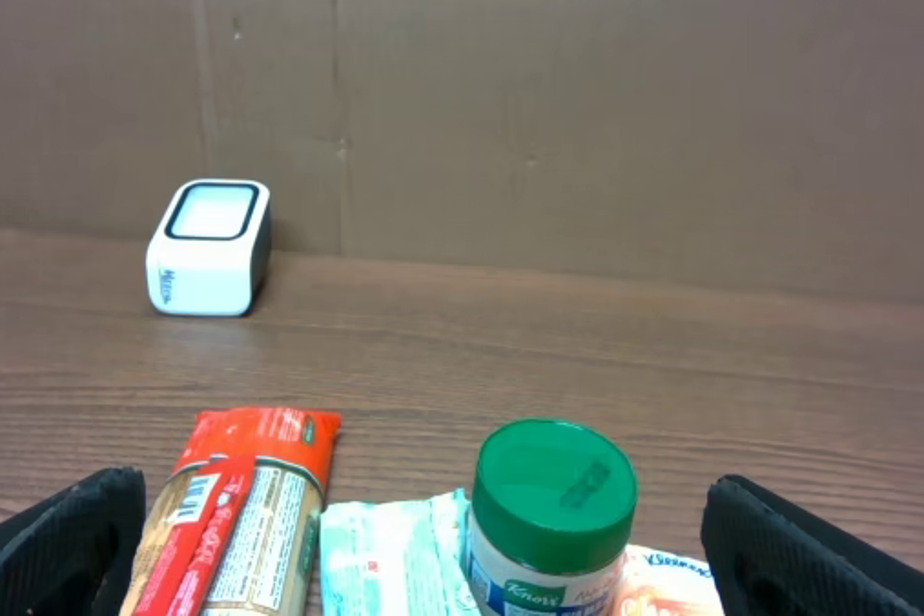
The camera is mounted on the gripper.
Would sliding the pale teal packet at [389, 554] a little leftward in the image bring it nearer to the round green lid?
no
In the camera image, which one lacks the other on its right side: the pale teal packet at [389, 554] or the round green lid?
the round green lid
